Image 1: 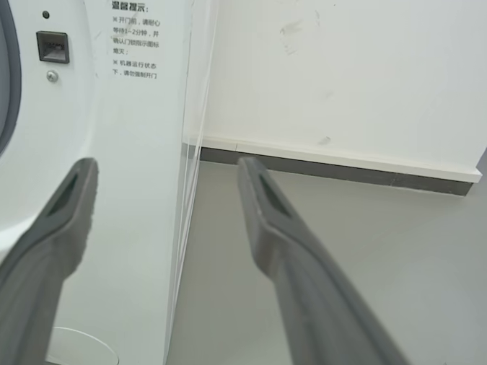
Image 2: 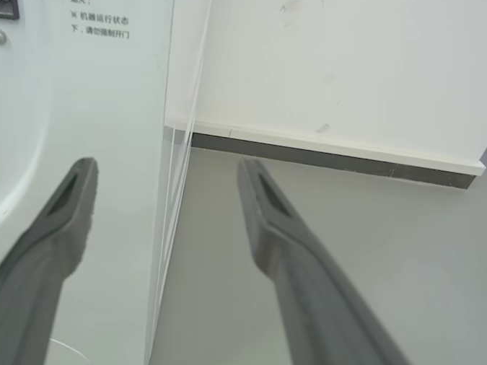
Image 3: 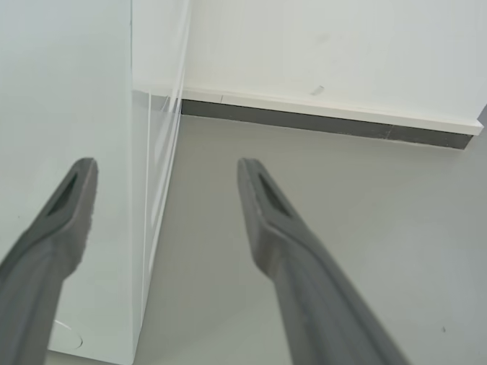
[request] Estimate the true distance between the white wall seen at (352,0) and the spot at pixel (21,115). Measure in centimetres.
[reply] 69.7 centimeters
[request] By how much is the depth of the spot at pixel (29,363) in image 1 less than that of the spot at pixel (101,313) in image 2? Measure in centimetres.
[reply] 26.0 centimeters
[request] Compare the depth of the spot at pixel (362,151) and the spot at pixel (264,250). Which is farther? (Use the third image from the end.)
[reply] The spot at pixel (362,151)
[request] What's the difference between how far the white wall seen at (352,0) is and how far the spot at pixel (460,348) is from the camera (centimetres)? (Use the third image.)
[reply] 13.0 centimeters
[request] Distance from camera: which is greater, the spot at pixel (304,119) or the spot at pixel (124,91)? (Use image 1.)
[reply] The spot at pixel (304,119)
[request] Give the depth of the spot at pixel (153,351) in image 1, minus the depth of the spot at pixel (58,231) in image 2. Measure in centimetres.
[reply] 35.8 centimeters
